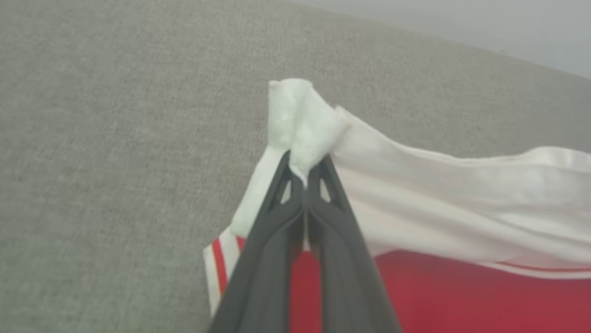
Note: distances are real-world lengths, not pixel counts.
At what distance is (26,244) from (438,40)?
37.1 centimetres

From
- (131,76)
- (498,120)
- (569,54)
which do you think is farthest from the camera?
(569,54)

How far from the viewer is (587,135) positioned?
0.928 feet

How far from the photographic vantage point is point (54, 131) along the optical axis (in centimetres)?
18.3

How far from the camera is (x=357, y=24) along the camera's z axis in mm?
329

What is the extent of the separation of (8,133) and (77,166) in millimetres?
42

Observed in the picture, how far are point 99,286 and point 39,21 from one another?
0.198 meters

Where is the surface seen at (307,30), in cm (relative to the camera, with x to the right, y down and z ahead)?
(1.0, -12.3, 29.6)

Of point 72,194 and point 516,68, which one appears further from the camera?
point 516,68

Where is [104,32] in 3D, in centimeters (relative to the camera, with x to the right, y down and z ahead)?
(-13.5, -9.4, 23.7)

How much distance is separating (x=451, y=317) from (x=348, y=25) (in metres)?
0.263

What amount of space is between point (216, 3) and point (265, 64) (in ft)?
0.318

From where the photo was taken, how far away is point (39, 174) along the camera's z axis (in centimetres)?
16.9

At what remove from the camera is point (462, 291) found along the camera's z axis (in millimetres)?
182

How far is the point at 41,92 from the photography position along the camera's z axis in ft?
0.645

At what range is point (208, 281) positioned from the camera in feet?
0.514

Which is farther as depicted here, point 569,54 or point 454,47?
point 569,54

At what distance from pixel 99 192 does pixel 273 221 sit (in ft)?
0.416

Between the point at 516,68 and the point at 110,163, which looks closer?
the point at 110,163

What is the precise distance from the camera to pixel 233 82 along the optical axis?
9.11 inches

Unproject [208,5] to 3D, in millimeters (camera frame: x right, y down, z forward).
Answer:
(-77, -141, 290)

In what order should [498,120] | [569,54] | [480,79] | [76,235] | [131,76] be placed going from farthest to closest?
[569,54], [480,79], [498,120], [131,76], [76,235]

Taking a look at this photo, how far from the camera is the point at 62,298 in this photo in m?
0.143
